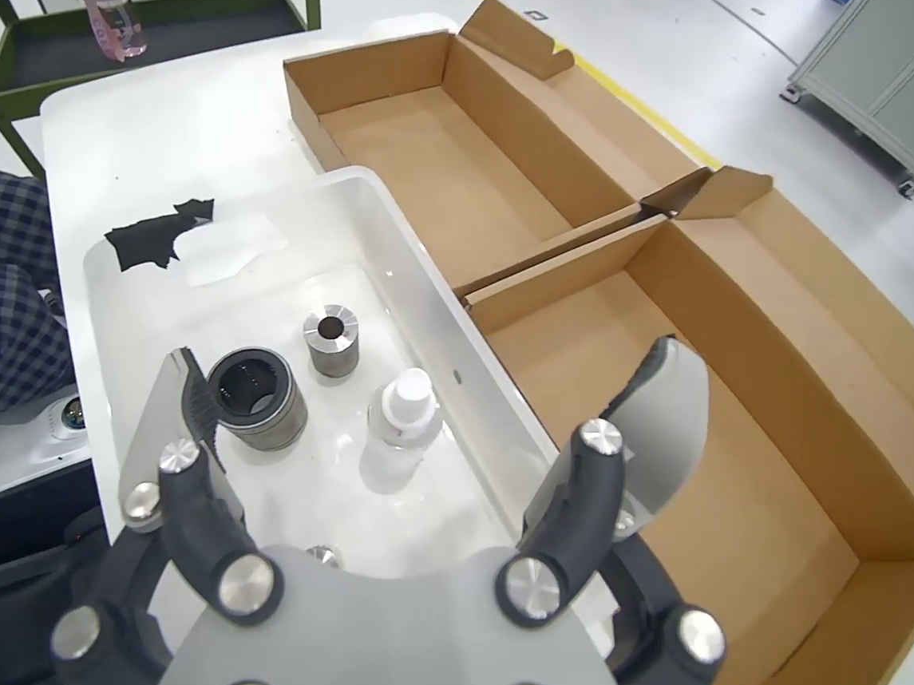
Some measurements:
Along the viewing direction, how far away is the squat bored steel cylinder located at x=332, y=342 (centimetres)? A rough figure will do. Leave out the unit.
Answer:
26
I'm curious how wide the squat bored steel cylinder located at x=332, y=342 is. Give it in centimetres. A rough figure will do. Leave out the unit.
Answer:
4
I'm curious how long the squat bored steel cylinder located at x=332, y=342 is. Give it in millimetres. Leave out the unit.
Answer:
56
